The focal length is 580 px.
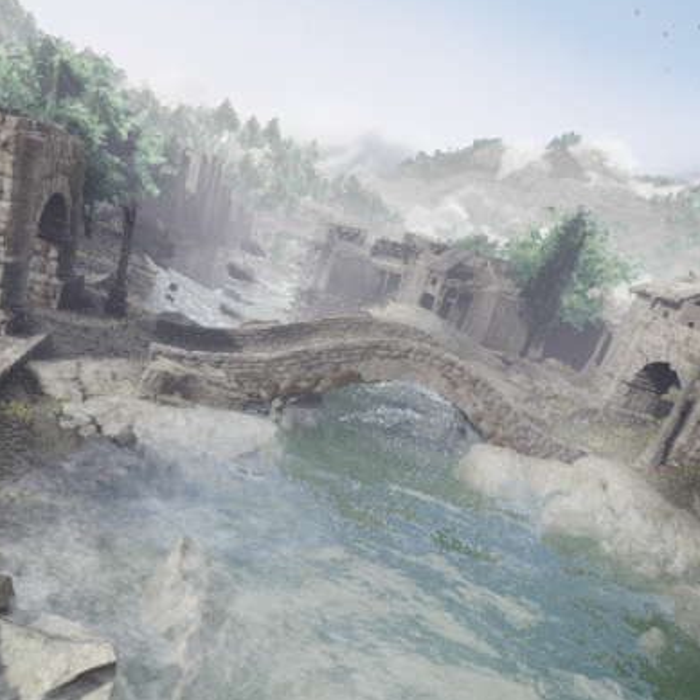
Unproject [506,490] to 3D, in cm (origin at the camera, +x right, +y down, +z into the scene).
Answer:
(660, 596, 2315)

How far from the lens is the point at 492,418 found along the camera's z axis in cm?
2497

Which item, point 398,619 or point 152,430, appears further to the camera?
point 152,430

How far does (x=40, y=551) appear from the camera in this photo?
35.4ft

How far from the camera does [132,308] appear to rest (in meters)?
30.2

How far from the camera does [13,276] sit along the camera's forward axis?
1845 centimetres

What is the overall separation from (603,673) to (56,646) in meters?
12.6

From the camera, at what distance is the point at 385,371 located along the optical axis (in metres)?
23.2

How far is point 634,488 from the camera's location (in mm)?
23735

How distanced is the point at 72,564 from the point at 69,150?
16044mm

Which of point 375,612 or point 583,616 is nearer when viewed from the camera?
point 375,612

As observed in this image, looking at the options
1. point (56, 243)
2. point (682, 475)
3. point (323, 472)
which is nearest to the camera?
point (323, 472)

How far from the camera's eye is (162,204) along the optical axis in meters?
83.6

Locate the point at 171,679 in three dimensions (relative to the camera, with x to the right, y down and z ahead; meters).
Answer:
(-2.94, 5.49, 9.12)

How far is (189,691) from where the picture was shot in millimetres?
9012

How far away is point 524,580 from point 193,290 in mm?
37669

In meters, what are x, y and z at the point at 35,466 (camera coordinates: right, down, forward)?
(-7.03, 2.73, 13.20)

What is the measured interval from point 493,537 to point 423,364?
24.7ft

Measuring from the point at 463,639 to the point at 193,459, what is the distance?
9.31 metres

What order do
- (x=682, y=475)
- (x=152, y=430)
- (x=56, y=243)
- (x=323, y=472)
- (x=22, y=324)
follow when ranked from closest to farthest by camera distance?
(x=152, y=430)
(x=22, y=324)
(x=323, y=472)
(x=56, y=243)
(x=682, y=475)

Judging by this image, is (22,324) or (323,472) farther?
(323,472)

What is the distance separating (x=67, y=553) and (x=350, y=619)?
21.0 feet

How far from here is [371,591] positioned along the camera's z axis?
1467cm
